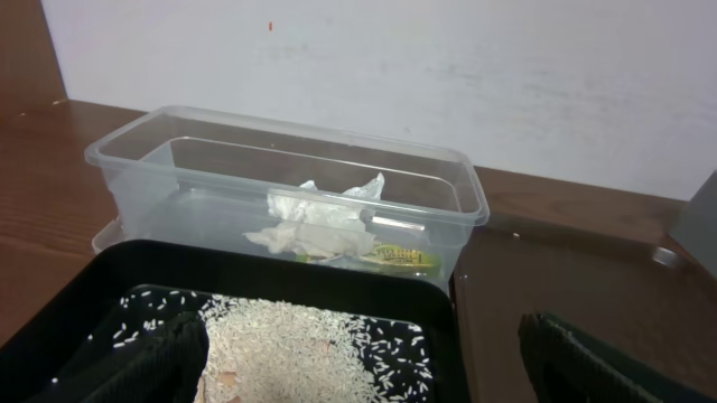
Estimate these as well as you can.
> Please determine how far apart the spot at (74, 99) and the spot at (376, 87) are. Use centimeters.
53.0
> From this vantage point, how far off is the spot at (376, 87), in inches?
22.6
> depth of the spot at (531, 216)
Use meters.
0.501
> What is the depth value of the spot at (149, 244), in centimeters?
28.9
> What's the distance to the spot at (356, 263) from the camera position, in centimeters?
31.1
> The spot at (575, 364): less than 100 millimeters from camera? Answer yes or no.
Yes
